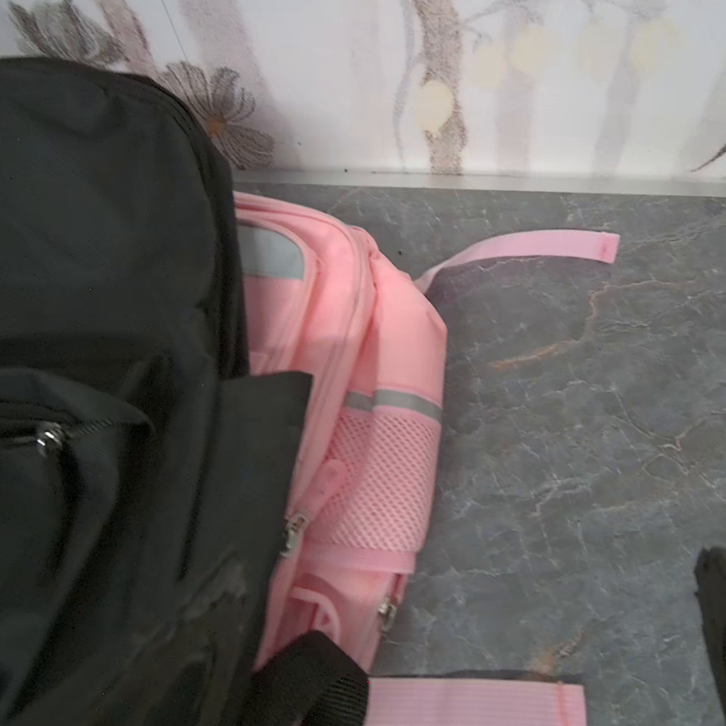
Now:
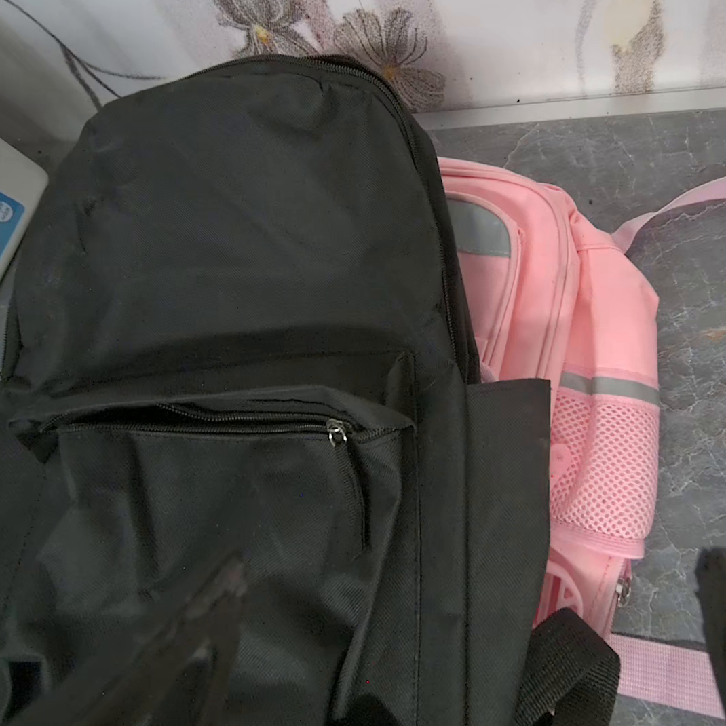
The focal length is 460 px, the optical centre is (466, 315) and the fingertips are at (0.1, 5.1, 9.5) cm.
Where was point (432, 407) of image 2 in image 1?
[178, 407]
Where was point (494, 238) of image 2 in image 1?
[289, 263]
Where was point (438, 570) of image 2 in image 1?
[147, 584]
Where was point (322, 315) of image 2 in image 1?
[67, 316]
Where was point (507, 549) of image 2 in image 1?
[234, 545]
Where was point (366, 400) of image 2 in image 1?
[87, 387]
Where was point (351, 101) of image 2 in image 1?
[141, 114]
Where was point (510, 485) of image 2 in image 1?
[250, 475]
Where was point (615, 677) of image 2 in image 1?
[360, 698]
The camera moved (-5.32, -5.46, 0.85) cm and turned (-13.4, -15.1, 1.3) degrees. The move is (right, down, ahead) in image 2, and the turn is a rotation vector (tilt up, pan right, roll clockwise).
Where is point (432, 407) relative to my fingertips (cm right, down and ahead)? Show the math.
In image 1: (178, 407)
Lens distortion: small
With the camera's turn undone = (178, 407) rotated by (13.4, 15.1, -1.3) degrees = (330, 298)
Shift in y = 298 - 407 = -109 px
Pixels from centre = 298 - 315 = -17 px
Depth = (focal length × move down - pixels from centre × move ahead) / shift = (460 × (-5.46) - (-17) × 0.85) / (-109) = (-2511.6 - (-14.45)) / (-109) = -2497.15 / (-109) = 22.9 cm
Right of the camera ≈ -1.7 cm
Down from the camera ≈ 4.3 cm
From the fingertips = (right, down, depth) - fingertips = (-1.7, 4.3, 22.9) - (0.1, 5.1, 9.5) = (-1.8, -0.8, 13.4) cm
Between the fingers? no
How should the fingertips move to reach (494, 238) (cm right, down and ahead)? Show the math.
In image 1: (289, 263)
Lens distortion: small
With the camera's turn undone = (289, 263) rotated by (13.4, 15.1, -1.3) degrees = (411, 158)
Shift in x = 411 - 494 = -83 px
Pixels from centre = 411 - 466 = -55 px
Depth = (focal length × move right - pixels from centre × move ahead) / shift = (460 × (-5.32) - (-55) × 0.85) / (-83) = (-2447.2 - (-46.75)) / (-83) = -2400.45 / (-83) = 28.9 cm
Right of the camera ≈ 1.8 cm
Down from the camera ≈ -4.5 cm
From the fingertips = (right, down, depth) - fingertips = (1.8, -4.5, 28.9) - (0.1, 5.1, 9.5) = (1.7, -9.6, 19.4) cm
Between the fingers? no
